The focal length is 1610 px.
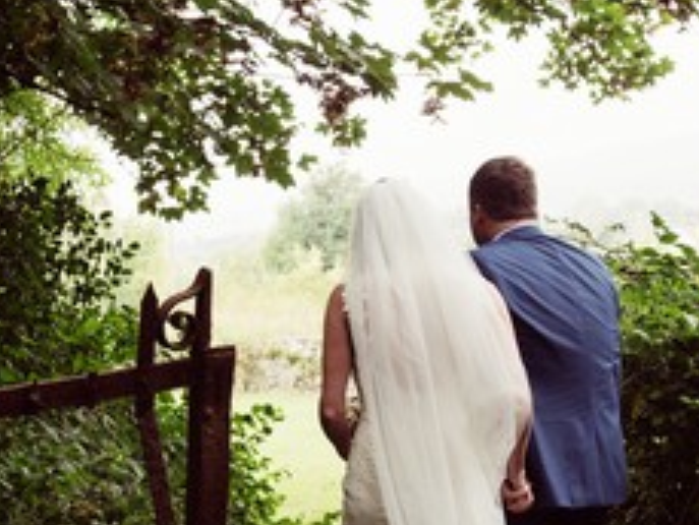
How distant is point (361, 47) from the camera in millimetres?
7150

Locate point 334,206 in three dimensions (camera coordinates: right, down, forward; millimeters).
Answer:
(-261, -938, 27280)

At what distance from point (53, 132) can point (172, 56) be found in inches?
213

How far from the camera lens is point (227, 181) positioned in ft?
26.6

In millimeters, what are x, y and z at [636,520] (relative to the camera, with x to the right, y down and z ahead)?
(1183, 1063, 6588)

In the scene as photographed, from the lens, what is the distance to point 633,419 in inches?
259

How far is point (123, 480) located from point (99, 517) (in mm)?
1074

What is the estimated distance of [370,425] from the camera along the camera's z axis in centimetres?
515

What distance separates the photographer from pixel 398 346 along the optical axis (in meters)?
5.17

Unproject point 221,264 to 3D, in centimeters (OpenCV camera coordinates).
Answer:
(-226, 3, 2833)

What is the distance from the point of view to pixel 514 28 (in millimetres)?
8450

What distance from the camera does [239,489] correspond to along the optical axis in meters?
8.43

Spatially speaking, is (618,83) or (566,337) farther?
(618,83)

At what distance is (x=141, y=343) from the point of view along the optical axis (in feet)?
11.0

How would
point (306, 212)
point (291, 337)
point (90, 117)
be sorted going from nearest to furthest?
1. point (90, 117)
2. point (291, 337)
3. point (306, 212)

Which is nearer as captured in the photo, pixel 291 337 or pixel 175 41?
pixel 175 41

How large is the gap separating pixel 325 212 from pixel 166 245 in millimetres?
2890

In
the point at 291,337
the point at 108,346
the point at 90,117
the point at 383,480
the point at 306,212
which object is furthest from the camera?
the point at 306,212

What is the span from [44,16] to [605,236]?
302 centimetres

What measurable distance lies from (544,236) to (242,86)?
188 centimetres

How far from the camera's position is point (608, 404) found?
5765mm

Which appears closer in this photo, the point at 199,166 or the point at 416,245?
the point at 416,245

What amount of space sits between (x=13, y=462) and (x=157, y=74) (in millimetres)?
2479
